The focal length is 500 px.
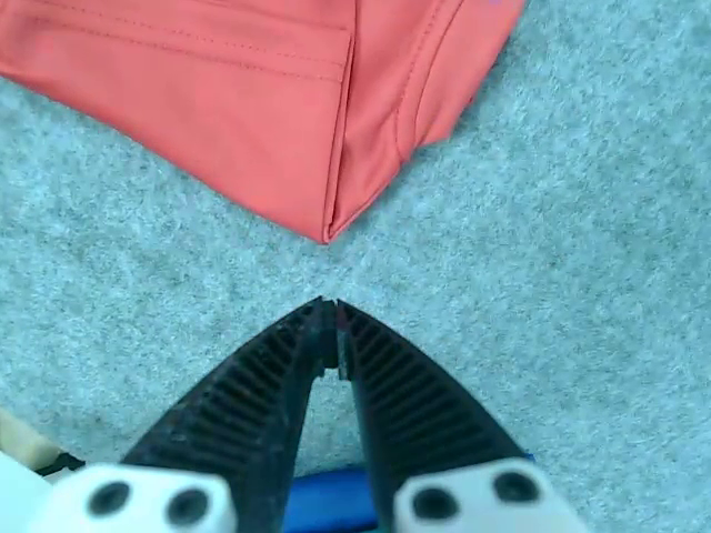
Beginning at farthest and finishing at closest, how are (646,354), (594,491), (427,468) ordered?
(594,491) → (646,354) → (427,468)

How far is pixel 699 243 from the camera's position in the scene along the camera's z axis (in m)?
0.24

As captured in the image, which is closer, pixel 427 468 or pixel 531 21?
pixel 427 468

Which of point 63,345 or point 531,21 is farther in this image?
point 63,345

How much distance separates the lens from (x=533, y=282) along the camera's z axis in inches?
9.61

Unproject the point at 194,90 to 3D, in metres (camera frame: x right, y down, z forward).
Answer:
(-0.061, -0.067, 0.200)

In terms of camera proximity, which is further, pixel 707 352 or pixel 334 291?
pixel 707 352

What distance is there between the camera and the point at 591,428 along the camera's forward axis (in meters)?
0.28

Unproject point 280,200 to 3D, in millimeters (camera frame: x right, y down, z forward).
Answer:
(-30, -25, 216)

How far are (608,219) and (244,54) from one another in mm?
177

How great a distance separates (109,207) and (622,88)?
0.732 feet

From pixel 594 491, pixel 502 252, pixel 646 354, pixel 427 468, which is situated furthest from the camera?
pixel 594 491

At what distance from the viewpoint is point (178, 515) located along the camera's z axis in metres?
0.07

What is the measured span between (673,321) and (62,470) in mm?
324

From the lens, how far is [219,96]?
0.20 m

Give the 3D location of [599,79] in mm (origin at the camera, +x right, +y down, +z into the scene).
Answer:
(105, -75, 212)

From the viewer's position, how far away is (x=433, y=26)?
0.20 metres

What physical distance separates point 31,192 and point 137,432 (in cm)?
12.7

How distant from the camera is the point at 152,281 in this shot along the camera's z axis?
229 millimetres

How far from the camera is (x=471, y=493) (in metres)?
0.07

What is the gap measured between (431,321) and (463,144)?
0.283 feet

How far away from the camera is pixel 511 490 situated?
0.08 meters

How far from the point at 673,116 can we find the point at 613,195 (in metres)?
0.04
